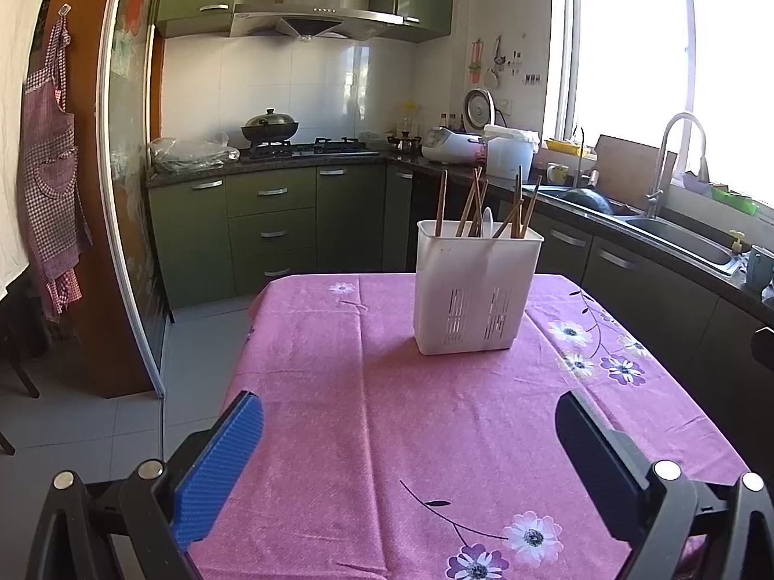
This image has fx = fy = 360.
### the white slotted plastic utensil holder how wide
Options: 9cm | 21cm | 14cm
14cm

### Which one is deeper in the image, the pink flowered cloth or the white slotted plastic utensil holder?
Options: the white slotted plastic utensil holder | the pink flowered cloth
the white slotted plastic utensil holder

